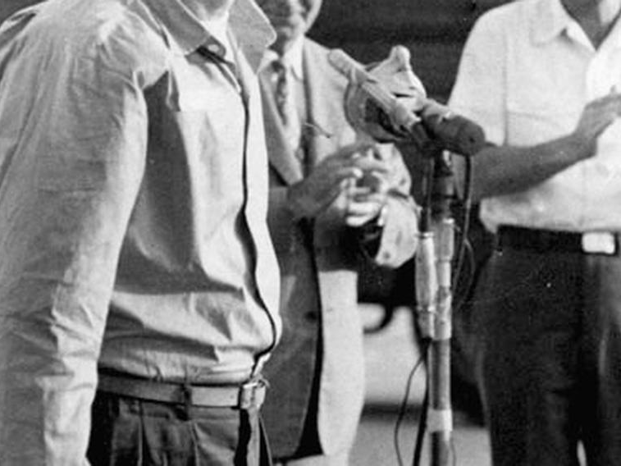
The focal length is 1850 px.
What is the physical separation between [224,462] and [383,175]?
123 cm

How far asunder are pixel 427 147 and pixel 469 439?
2939 millimetres

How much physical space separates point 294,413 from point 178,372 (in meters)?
1.25

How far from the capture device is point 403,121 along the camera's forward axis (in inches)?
113

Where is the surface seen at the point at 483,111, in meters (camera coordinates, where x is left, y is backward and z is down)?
(-0.34, -3.67, -0.24)

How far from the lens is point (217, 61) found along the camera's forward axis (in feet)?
7.14

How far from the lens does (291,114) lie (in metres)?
3.45

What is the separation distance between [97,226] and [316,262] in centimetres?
156

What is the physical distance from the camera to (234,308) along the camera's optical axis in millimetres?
2165

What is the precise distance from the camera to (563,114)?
3.62 m

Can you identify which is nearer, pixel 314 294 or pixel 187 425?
pixel 187 425

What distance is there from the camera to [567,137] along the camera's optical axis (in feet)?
11.6

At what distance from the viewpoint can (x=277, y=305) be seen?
2313mm

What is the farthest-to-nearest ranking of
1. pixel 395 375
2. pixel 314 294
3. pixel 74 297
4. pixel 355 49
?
pixel 395 375
pixel 355 49
pixel 314 294
pixel 74 297

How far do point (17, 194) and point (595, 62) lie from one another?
1989mm

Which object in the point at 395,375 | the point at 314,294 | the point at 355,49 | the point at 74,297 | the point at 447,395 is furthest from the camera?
the point at 395,375

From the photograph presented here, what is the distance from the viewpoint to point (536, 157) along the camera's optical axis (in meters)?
3.56

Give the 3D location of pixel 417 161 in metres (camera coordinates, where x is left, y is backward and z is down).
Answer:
(-0.23, -3.92, -0.15)

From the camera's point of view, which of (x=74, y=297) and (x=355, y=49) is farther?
(x=355, y=49)

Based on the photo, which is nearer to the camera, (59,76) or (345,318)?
(59,76)

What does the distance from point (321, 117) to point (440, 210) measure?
561mm

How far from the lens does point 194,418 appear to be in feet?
7.15

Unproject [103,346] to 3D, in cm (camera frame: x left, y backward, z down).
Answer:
(23, -209, 13)
